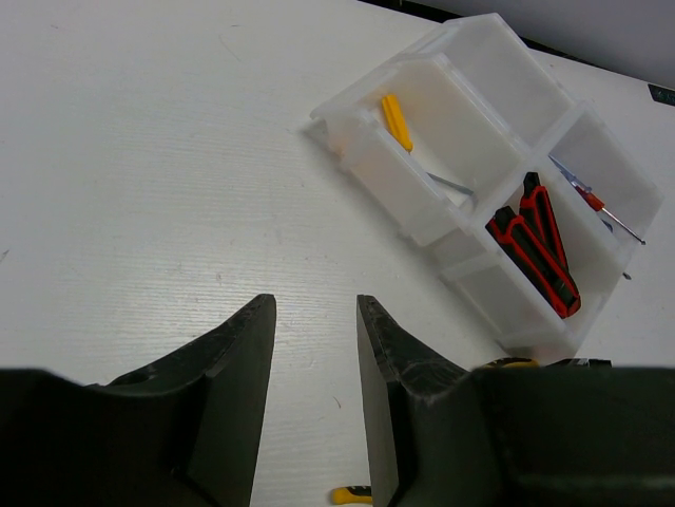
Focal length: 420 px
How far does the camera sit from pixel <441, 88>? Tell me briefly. It's about 40.7 cm away.
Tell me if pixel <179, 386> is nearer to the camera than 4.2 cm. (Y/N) N
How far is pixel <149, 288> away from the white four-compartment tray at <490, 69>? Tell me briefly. I get 44.1 cm.
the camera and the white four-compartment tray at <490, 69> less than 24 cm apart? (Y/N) N
